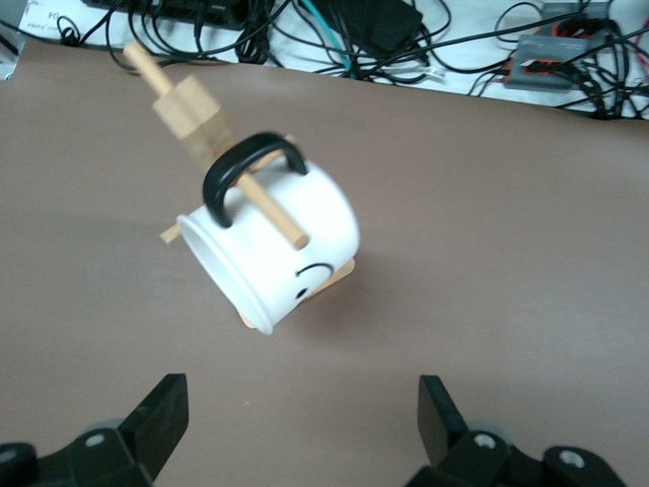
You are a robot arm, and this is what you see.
- Give me the fingertip distance to the white cup. Use metres. Roughly is fine.
- Around 0.08 meters
